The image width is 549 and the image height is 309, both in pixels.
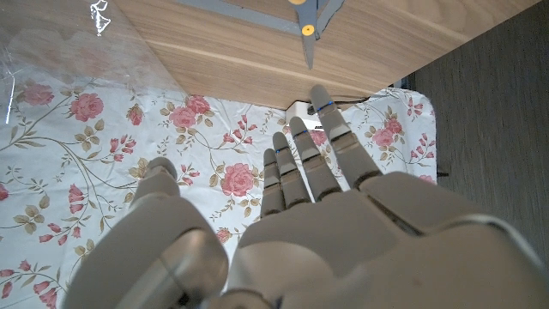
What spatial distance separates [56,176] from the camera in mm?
414

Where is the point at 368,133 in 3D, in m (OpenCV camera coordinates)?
(0.304, -0.075, 0.592)

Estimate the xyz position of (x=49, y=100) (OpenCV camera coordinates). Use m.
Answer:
(-0.491, -0.120, 0.425)

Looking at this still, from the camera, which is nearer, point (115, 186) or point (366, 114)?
point (115, 186)

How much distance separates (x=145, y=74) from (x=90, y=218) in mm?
315

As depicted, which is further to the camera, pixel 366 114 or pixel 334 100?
pixel 366 114

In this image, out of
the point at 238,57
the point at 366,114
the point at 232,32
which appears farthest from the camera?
the point at 366,114

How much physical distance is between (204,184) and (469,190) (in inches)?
59.36

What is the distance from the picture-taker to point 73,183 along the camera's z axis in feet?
1.379

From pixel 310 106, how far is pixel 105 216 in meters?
0.533

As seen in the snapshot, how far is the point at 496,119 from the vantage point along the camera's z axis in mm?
1047

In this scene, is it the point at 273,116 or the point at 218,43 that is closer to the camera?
the point at 218,43

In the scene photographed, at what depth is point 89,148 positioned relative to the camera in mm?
433

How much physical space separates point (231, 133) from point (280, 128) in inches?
5.55

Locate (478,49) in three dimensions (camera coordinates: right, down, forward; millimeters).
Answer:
(1215, -592, 1117)

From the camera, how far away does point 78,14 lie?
266 mm

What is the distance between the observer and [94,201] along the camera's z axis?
1.398 ft

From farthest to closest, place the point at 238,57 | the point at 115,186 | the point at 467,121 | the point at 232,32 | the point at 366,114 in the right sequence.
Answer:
the point at 467,121
the point at 366,114
the point at 115,186
the point at 238,57
the point at 232,32

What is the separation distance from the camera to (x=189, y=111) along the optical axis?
1.614 feet

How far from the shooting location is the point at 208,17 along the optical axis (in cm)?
26.4

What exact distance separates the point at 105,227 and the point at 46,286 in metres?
0.141

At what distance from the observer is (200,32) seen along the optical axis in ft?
0.947

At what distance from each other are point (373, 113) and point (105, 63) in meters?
0.676
